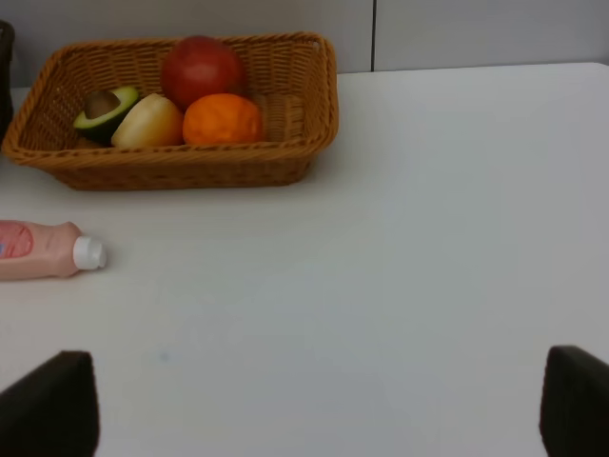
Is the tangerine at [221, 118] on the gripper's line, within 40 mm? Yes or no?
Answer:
No.
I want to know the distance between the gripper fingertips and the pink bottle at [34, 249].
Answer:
Roughly 15.8 in.
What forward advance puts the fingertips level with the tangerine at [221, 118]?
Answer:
Roughly 15.8 in.
